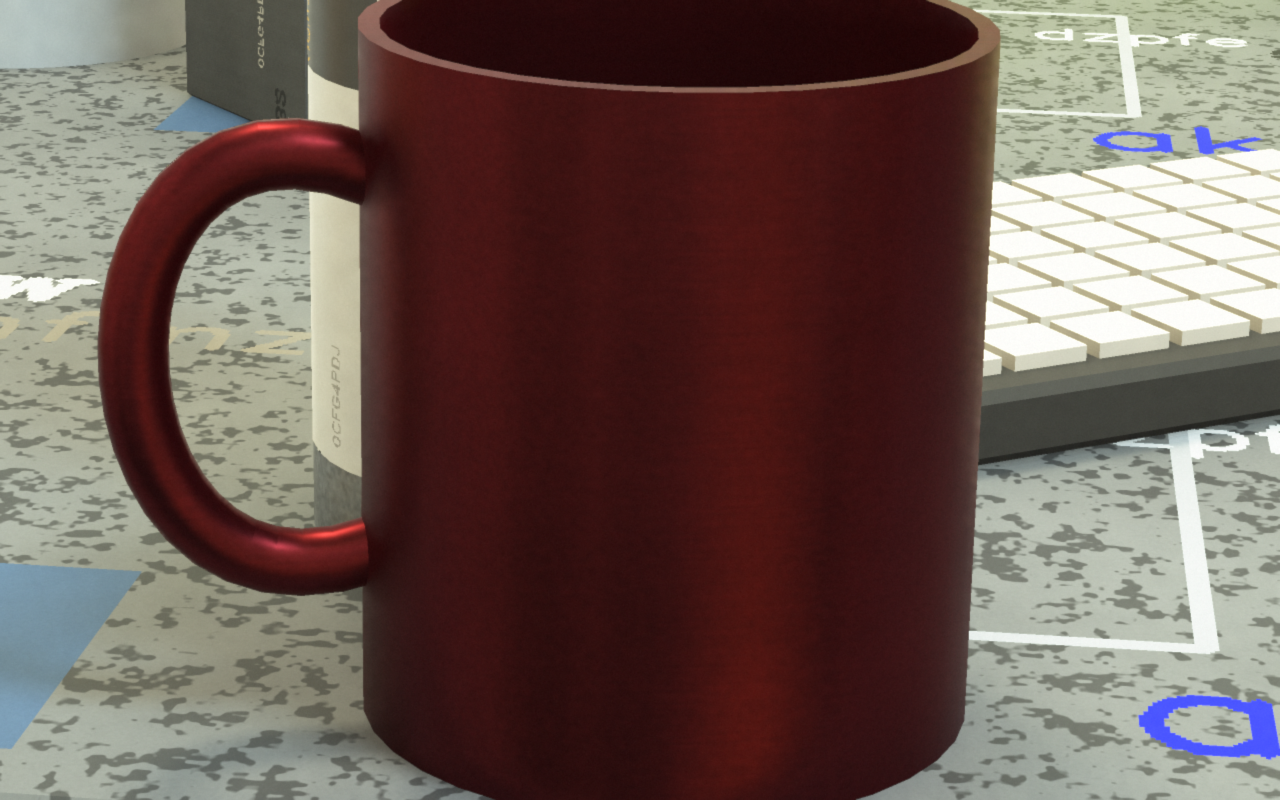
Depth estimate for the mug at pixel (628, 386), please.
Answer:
Looks like 423 mm.
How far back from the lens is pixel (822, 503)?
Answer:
About 432 mm from the camera.
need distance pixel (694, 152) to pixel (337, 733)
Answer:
Somewhere around 109 mm.
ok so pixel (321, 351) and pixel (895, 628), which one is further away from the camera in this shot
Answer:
Pixel (321, 351) lies farther out.
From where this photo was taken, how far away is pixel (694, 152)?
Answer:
413 mm or so.
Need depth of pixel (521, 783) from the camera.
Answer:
Close to 445 mm.
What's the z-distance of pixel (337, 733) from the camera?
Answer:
About 468 mm from the camera.
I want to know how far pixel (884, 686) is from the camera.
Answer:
Close to 447 mm.
